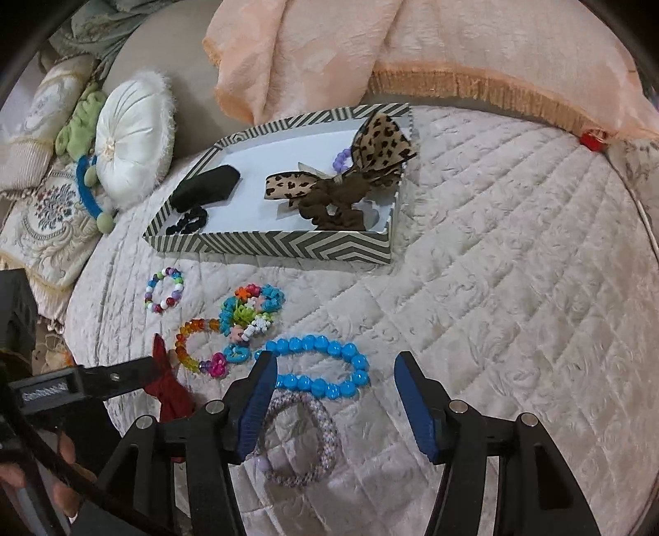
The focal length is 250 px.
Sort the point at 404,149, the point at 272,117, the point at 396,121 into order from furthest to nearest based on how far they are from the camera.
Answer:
the point at 272,117 → the point at 396,121 → the point at 404,149

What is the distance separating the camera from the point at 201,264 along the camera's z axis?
0.253 metres

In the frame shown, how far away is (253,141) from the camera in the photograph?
1.173 ft

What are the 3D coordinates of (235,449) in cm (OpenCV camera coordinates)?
(-2.9, 4.7, 6.2)

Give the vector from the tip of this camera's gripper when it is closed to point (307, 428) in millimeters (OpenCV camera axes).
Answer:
(-16, 46, 9)

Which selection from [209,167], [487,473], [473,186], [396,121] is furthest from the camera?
[209,167]

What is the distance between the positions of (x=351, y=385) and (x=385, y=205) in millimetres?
153

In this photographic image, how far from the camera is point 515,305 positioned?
0.138 metres

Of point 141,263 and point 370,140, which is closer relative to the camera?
point 370,140

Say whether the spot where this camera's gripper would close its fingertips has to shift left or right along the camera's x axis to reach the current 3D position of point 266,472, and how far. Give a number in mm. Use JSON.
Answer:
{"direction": "left", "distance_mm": 43}

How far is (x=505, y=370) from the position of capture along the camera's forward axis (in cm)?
12.2

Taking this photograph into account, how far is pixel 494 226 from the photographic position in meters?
0.172

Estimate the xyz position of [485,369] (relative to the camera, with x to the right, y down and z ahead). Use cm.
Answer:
(9.2, 4.6, 12.7)

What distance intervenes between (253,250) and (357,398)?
0.153 meters

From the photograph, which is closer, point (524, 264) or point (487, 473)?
point (487, 473)

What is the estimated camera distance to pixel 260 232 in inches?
7.34

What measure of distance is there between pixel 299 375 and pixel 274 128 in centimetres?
36.0

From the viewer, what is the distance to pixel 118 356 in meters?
0.227

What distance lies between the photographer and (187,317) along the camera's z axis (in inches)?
8.66

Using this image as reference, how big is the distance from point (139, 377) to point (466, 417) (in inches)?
7.41

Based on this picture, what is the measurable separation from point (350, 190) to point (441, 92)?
0.269 meters

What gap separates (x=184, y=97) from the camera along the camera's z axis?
1.337 feet

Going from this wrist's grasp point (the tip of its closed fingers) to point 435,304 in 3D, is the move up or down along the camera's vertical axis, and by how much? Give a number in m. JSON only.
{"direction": "up", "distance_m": 0.028}

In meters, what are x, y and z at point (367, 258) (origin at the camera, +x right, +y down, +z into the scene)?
(0.026, -0.025, 0.182)

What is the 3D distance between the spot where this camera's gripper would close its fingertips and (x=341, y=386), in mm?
23

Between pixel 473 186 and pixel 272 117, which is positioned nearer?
pixel 473 186

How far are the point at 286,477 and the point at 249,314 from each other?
11.8cm
